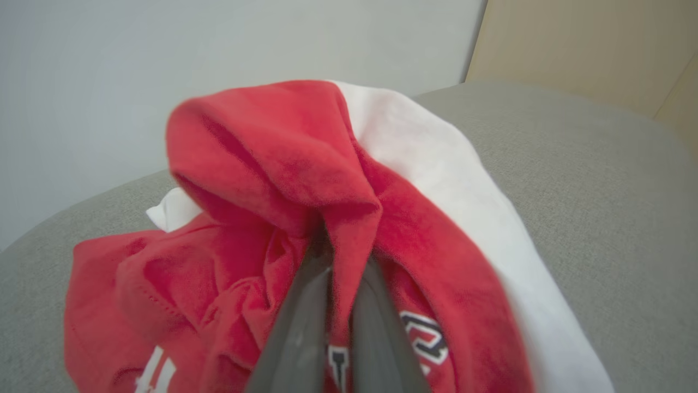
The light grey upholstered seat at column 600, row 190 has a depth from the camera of 244 millimeters.
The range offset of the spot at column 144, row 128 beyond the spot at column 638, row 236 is 145 millimeters.
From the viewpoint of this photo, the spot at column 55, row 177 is 302 millimeters away.
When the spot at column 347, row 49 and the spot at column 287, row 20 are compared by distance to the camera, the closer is the spot at column 287, row 20.
